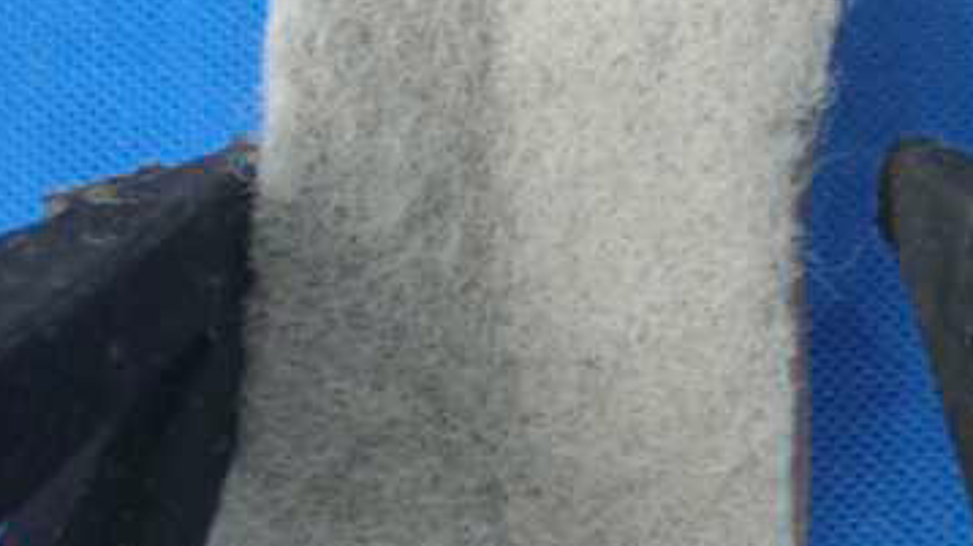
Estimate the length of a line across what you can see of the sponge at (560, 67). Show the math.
Actual size ≈ 5.2 cm
Edge pixels: (268, 35), (825, 96)
Size in the image = √((825 − 268)² + (96 − 35)²) = 560 px
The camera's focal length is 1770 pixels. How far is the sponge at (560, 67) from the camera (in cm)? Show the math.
Distance = focal length × actual size ÷ size in the image = 1770 × 5.2 ÷ 560 = 16.4 cm
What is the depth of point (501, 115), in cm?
15.9
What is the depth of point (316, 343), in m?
0.155
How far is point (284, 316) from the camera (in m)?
0.160
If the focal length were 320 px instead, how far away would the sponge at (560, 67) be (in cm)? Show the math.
Distance = focal length × actual size ÷ size in the image = 320 × 5.2 ÷ 560 = 3.0 cm
